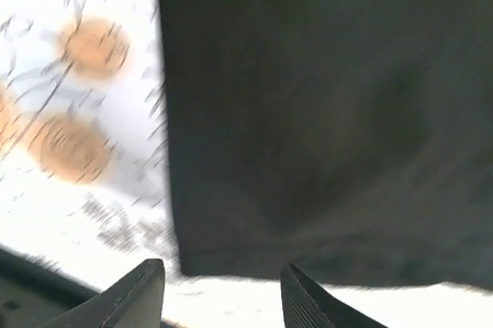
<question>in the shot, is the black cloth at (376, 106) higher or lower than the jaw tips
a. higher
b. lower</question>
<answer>a.</answer>
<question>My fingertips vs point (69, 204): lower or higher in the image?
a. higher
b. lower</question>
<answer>b.</answer>
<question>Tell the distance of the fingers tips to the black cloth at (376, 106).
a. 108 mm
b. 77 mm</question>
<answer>b.</answer>
